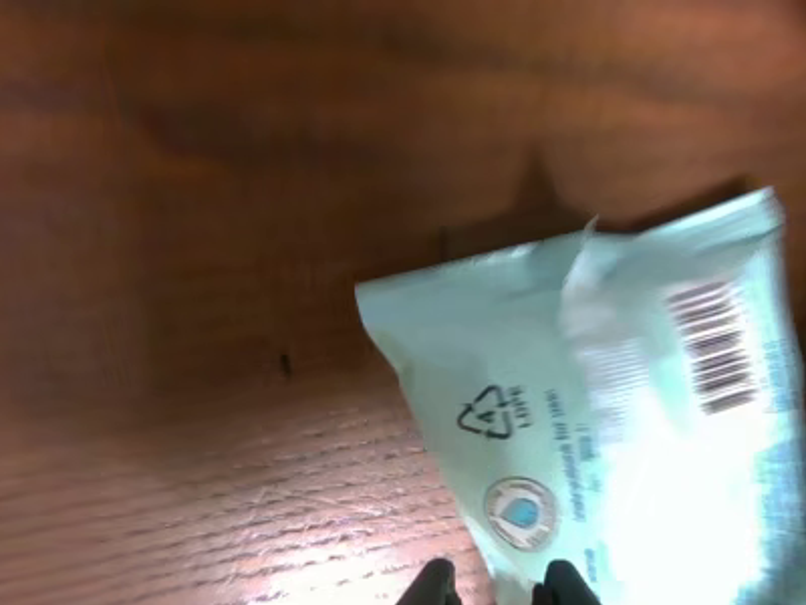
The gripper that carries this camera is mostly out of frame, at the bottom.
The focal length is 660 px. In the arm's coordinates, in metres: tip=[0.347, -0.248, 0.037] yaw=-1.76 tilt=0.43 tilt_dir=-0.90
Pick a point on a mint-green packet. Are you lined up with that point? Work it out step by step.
Mint-green packet: pixel (589, 349)
Spot straight below the gripper: (426, 495)
Gap right in the image ≈ 0.027 m
Gap up in the image ≈ 0.033 m
Image right, in the arm's axes = (cos(yaw), sin(yaw)) = (cos(-1.76), sin(-1.76)) = (-0.188, -0.982)
Image up, in the arm's axes = (-sin(yaw), cos(yaw)) = (0.982, -0.188)
Move = gap right * image right + gap up * image up = 0.027 * (-0.188, -0.982) + 0.033 * (0.982, -0.188) = (0.027, -0.033) m
New position = tip + move = (0.347, -0.248) + (0.027, -0.033) = (0.374, -0.281) m
Length of the move = sqrt(0.027^2 + (-0.033)^2) = 0.043 m
Lined up (within 0.02 m)? 0.043 >= 0.02, so no
